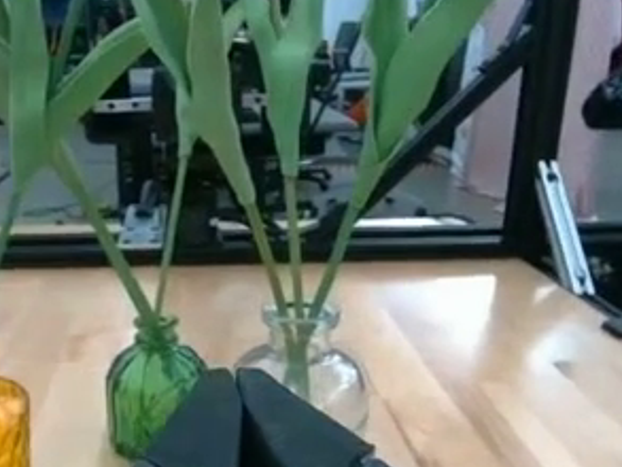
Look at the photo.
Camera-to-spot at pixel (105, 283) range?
693 millimetres.
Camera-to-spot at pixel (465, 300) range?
690 millimetres.
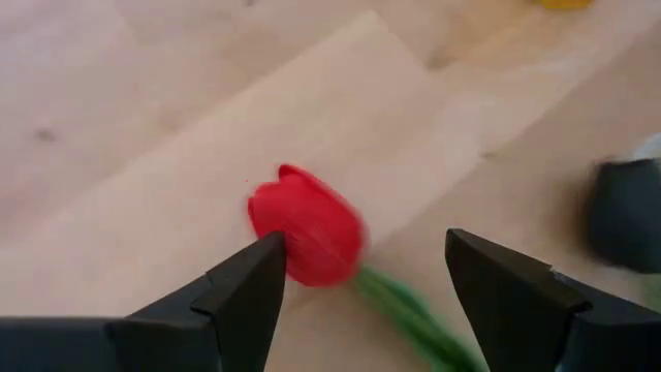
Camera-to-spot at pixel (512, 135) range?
165 millimetres.
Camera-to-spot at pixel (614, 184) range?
136 millimetres.
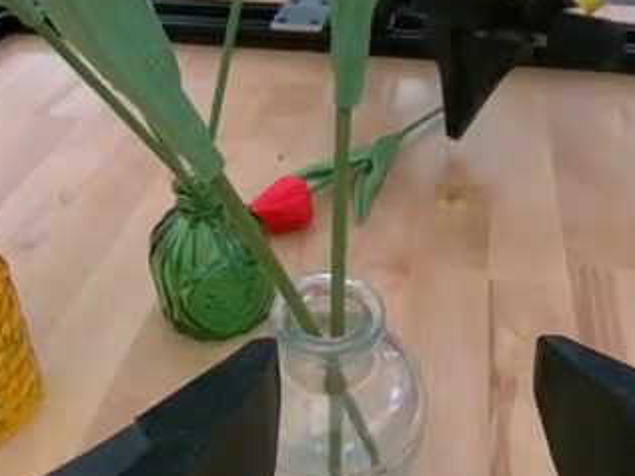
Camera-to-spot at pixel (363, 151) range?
491 millimetres.
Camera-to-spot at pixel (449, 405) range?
314 millimetres.
